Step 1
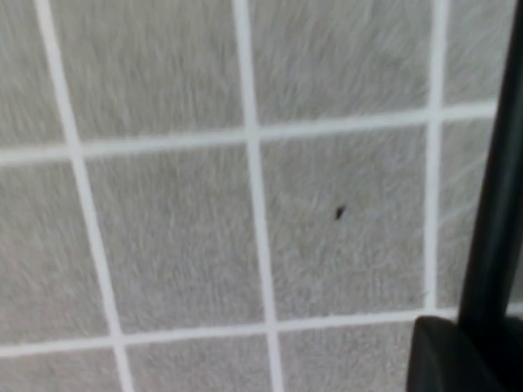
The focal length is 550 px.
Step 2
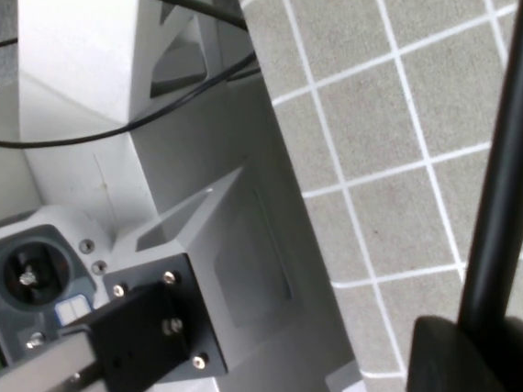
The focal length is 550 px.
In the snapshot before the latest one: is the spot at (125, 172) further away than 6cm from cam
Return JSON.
{"result": true}
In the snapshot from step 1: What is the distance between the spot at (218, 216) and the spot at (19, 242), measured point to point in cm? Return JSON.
{"result_cm": 4.4}
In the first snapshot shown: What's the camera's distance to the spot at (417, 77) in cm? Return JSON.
{"result_cm": 11.8}
